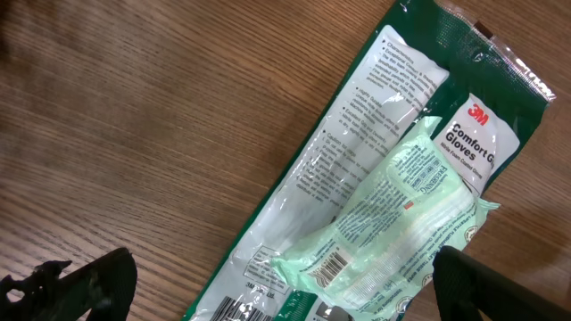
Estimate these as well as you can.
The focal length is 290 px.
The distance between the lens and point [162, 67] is 17.7 centimetres.
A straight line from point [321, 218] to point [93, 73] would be 16.5 centimetres long.
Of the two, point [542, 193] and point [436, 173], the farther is point [542, 193].
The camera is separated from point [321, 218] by 18.4 centimetres.
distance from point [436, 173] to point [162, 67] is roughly 17.3 centimetres
